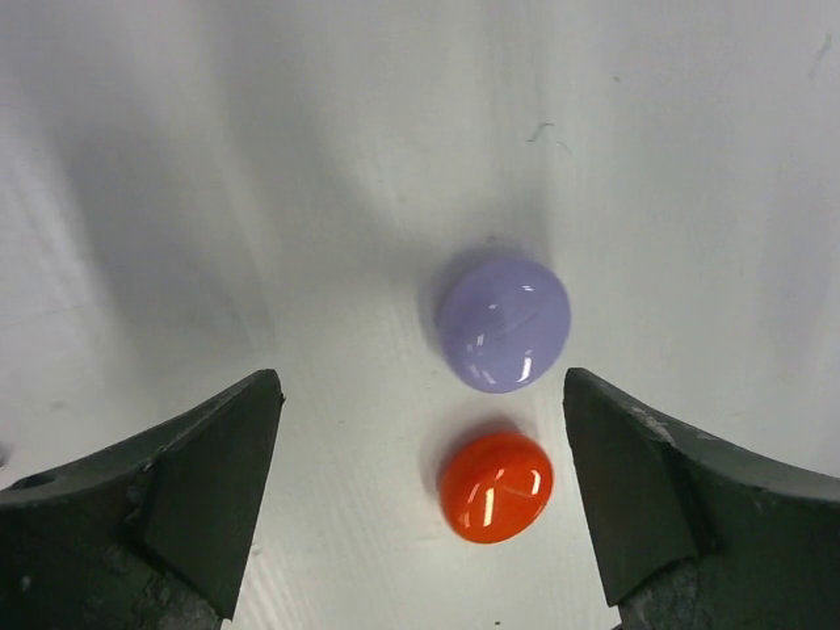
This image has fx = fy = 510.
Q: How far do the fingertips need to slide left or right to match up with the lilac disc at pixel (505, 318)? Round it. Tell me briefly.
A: Approximately 3 cm right.
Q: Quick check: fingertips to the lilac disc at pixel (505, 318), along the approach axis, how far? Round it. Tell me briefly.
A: I'd say 3 cm.
